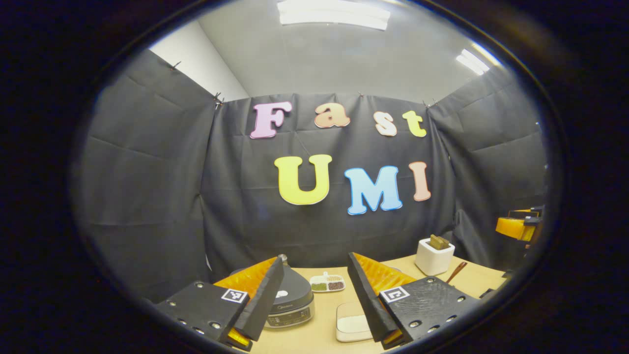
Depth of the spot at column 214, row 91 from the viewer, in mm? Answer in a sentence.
Looking through the camera, the spot at column 214, row 91 is about 1576 mm away.
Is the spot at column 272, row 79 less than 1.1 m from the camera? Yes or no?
no
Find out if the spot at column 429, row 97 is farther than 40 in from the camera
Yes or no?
yes
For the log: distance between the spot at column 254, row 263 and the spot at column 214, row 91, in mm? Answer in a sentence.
The distance of the spot at column 254, row 263 from the spot at column 214, row 91 is about 2442 mm.
